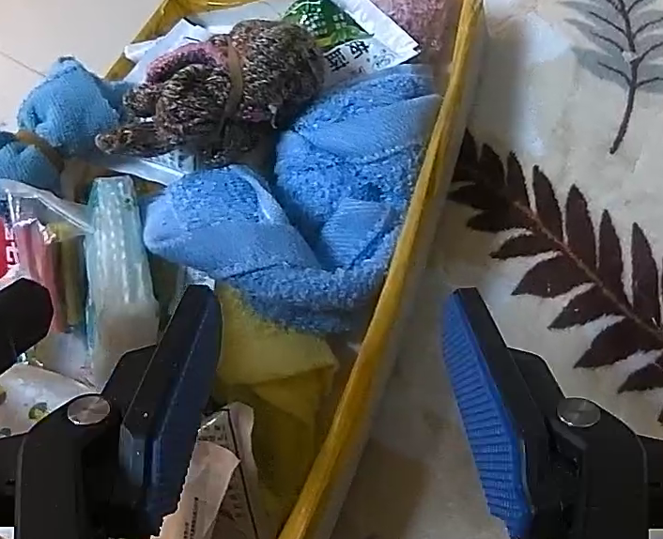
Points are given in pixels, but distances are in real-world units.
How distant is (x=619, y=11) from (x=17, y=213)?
0.285 m

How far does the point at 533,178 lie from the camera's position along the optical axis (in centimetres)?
22.4

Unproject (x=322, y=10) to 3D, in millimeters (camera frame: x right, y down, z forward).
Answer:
(-4, -109, 228)

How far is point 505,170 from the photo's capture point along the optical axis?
0.228m

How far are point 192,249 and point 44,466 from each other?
0.112 meters

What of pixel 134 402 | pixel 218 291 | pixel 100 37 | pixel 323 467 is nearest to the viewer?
pixel 134 402

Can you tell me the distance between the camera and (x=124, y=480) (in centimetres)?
7.5

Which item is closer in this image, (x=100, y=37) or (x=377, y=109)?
(x=377, y=109)

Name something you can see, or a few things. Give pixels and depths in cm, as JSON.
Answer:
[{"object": "towel", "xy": [336, 191], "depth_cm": 19.3}, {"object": "yellow cloth", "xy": [280, 350], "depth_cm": 18.8}]

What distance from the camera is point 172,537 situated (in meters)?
0.167

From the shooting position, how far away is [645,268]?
0.197 metres

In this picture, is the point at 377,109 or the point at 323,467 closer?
the point at 323,467

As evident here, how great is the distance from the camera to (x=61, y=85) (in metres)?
0.211

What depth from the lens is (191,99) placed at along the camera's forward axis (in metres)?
0.179

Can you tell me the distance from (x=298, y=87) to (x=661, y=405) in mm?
170

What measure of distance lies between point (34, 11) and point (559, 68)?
4.819 ft

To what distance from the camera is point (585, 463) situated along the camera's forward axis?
72 millimetres

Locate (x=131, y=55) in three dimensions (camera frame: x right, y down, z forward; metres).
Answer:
(-0.109, -0.112, 0.282)
